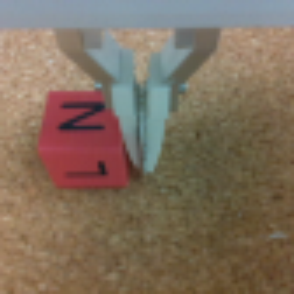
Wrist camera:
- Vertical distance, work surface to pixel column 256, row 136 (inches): 0.0
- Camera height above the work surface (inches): 6.3
